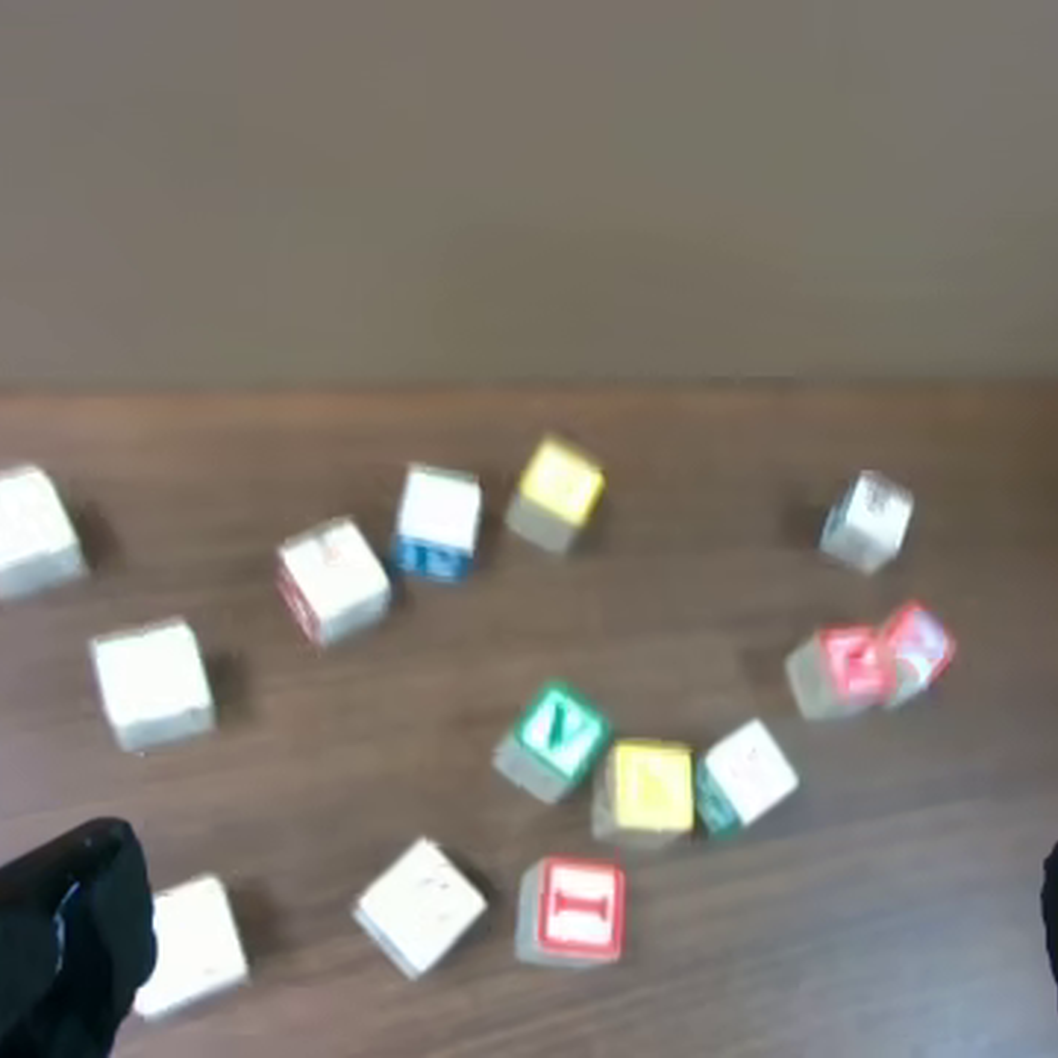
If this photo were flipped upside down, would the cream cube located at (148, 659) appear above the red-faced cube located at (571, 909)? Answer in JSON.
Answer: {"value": "no"}
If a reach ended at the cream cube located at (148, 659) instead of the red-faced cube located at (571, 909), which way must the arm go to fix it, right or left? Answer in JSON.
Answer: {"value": "right"}
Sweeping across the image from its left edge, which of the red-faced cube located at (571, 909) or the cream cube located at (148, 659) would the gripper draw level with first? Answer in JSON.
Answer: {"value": "the cream cube"}
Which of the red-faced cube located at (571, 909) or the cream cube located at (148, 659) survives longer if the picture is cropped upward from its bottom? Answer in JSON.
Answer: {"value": "the cream cube"}
